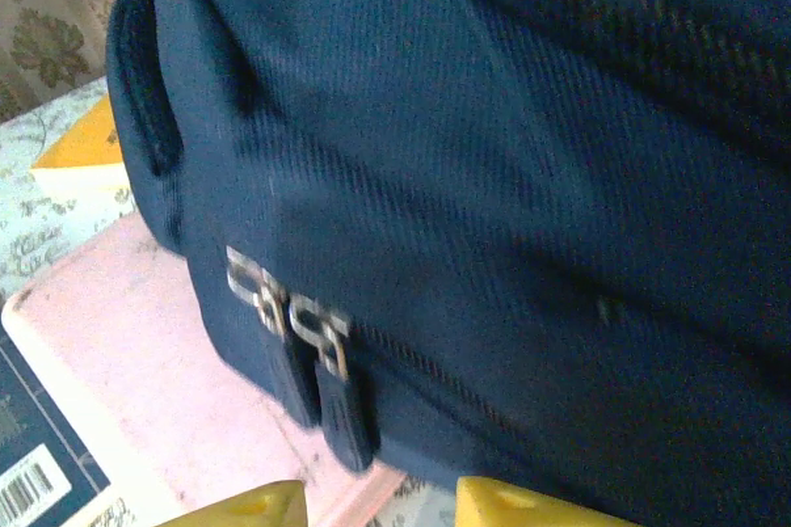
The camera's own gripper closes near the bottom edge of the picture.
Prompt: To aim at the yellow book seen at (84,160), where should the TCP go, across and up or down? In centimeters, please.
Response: 19.5cm to the left and 1.7cm up

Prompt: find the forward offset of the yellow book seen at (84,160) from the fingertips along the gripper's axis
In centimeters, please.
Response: 28.4cm

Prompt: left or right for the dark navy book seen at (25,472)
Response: left

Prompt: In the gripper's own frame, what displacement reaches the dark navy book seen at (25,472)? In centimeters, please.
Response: 13.8cm to the left, 7.1cm down and 8.5cm forward

